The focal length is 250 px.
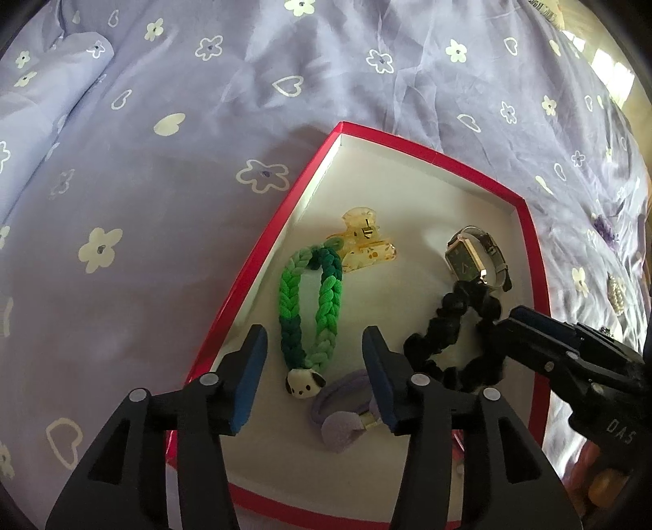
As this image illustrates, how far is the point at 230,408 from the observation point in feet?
0.221

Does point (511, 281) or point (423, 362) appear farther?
point (511, 281)

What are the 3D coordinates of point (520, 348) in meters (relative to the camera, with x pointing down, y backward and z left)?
(0.041, -0.091, -0.105)

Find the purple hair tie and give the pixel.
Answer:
(340, 416)

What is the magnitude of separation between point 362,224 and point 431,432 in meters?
0.120

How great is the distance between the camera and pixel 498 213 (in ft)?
0.670

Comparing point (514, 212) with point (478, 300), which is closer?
point (478, 300)

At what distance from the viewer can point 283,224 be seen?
0.153 metres

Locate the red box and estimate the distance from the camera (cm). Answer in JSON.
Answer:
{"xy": [261, 252], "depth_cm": 13.7}

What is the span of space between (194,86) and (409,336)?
349mm

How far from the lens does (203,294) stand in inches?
5.45

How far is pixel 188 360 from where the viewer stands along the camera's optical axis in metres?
0.119

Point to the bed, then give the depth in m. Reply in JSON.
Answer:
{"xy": [142, 184], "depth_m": 0.171}

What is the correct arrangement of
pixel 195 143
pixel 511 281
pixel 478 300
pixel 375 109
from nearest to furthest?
pixel 478 300, pixel 511 281, pixel 195 143, pixel 375 109

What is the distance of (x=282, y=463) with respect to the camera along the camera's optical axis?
0.328 feet

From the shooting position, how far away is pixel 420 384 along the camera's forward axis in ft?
0.238

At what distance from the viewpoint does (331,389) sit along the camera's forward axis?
0.120m

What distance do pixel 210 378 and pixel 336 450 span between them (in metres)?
0.079

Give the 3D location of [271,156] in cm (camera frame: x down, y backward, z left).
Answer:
(-9.6, -19.9, 3.7)

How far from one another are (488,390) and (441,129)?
11.67 inches
